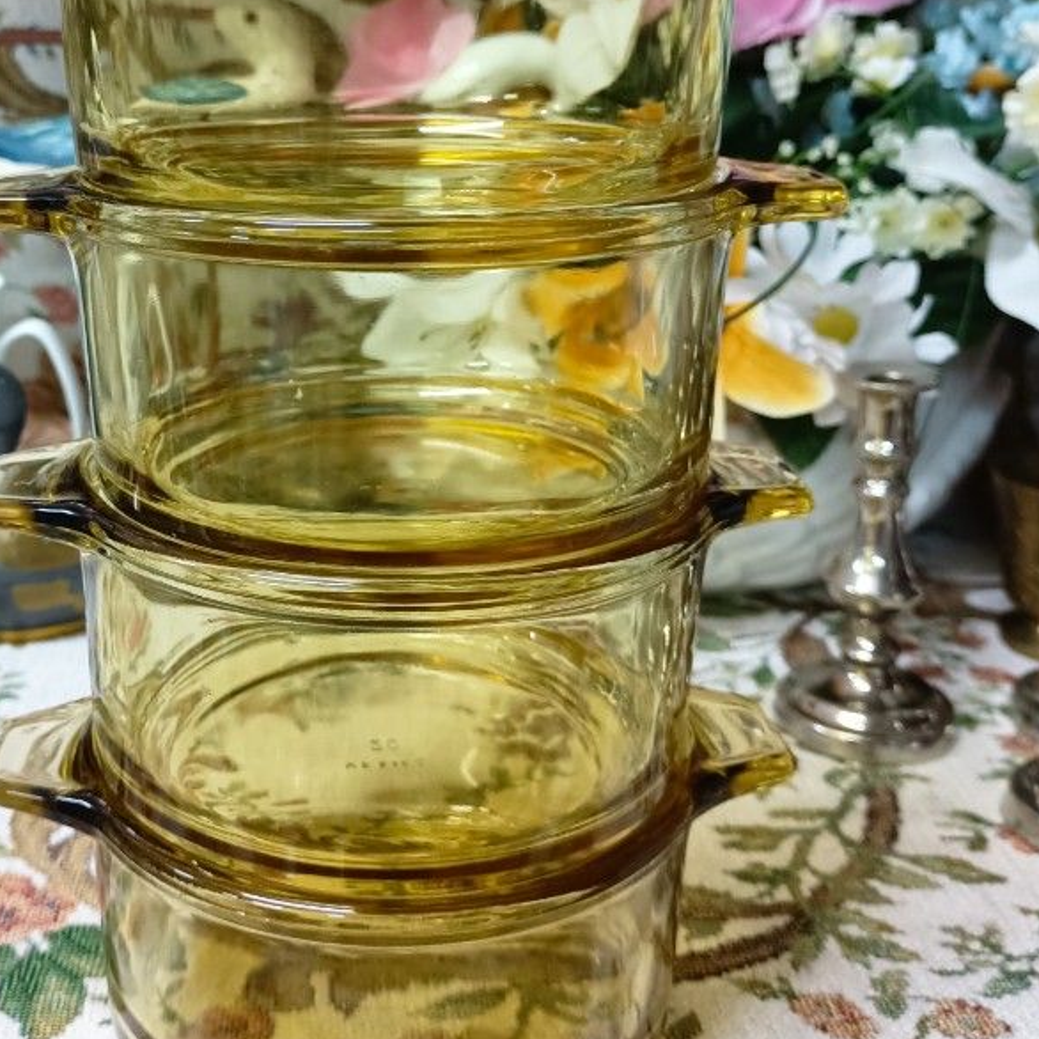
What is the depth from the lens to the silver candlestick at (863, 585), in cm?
55.4
